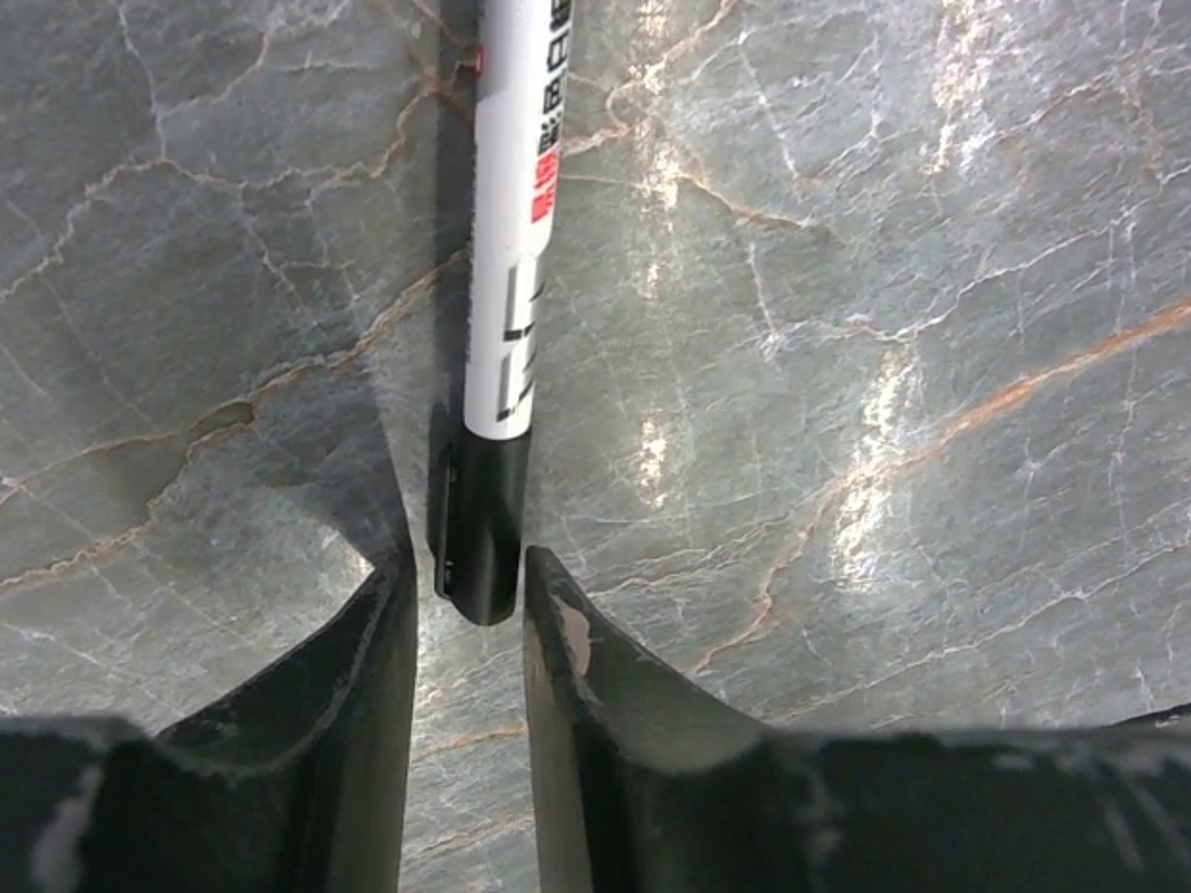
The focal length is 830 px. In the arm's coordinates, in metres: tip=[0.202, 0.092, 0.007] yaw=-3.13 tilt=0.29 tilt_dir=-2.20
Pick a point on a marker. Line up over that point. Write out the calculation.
Marker: pixel (504, 289)
Spot straight below the gripper: (467, 567)
Error right in the image ≈ 0.004 m
Error up in the image ≈ 0.057 m
Image right, in the arm's axes = (cos(yaw), sin(yaw)) = (cos(-3.13), sin(-3.13)) = (-1.000, -0.012)
Image up, in the arm's axes = (-sin(yaw), cos(yaw)) = (0.012, -1.000)
Move = error right × image right + error up × image up = 0.004 × (-1.000, -0.012) + 0.057 × (0.012, -1.000) = (-0.003, -0.057) m
Target = tip + move = (0.202, 0.092) + (-0.003, -0.057) = (0.199, 0.035) m
Distance to move = √((-0.003)² + (-0.057)²) = 0.057 m
Lined up before the move (within 0.02 m)? 0.057 ≥ 0.02, so no
